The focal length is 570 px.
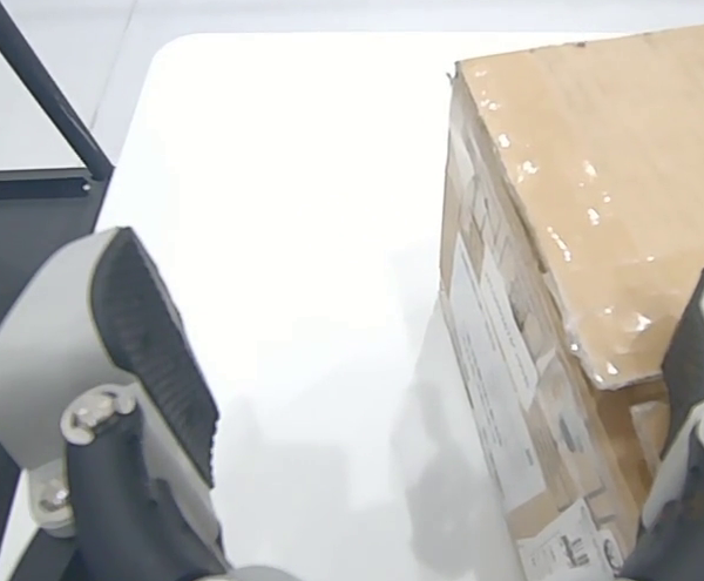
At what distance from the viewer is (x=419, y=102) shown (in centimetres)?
38.4

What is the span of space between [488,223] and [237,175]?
23.4cm

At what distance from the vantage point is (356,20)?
1380 millimetres

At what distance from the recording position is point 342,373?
0.304m

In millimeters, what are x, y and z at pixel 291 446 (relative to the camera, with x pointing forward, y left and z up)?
(290, 29, -78)

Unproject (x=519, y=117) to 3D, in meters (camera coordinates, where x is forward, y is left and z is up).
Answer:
(0.155, -0.048, 0.050)

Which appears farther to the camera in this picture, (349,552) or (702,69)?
(349,552)

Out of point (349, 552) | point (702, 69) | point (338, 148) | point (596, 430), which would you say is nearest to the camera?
point (596, 430)

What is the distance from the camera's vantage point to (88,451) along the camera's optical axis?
0.284 feet

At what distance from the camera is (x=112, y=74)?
4.413 feet

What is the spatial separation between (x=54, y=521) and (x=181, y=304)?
0.811ft

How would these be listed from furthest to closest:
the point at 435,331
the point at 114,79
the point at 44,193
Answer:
1. the point at 114,79
2. the point at 44,193
3. the point at 435,331

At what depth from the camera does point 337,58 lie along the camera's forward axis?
0.409 meters

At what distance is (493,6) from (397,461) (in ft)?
4.620

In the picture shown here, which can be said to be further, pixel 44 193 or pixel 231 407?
pixel 44 193

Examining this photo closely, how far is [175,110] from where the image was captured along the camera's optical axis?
0.398m

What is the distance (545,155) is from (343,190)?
21.9 cm

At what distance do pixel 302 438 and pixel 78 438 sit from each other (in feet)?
0.689

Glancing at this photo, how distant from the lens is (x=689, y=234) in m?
0.131

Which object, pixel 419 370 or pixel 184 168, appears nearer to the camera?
pixel 419 370

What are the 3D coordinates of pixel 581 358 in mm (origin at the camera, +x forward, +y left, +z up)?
(121, -51, -15)

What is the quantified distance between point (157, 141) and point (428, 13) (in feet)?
3.960

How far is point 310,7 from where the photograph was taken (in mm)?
1416
